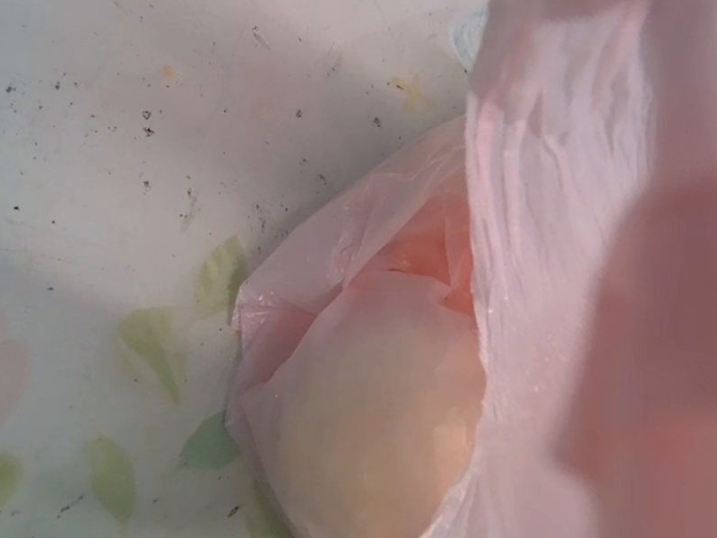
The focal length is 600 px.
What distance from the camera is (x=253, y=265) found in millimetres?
228

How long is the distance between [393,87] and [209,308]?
0.461 ft

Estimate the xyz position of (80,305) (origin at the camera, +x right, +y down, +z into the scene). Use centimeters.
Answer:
(-8.7, 1.2, 19.8)

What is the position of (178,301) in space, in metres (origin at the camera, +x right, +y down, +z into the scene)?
(-0.061, 0.012, 0.211)

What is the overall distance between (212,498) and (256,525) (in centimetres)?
1.7

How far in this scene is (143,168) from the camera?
22.4 cm

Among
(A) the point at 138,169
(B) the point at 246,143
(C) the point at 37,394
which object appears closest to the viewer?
(C) the point at 37,394

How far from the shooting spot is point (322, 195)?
0.830 feet

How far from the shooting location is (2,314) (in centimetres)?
18.8

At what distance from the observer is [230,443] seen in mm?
201

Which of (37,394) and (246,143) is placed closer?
(37,394)

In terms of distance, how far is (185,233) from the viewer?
22.1cm

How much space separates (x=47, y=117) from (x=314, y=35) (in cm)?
11.9

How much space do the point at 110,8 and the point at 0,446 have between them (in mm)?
153

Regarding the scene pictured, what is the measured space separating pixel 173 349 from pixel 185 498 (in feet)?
0.149

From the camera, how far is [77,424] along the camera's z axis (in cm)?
18.5

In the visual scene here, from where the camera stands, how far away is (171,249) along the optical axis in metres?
0.217

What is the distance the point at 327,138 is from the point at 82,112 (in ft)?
0.305

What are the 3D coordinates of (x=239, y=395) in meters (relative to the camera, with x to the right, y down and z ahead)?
(-0.040, 0.042, 0.207)

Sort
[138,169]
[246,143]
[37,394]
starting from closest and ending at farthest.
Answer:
[37,394] < [138,169] < [246,143]

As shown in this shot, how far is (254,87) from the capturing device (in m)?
0.259

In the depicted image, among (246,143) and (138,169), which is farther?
(246,143)
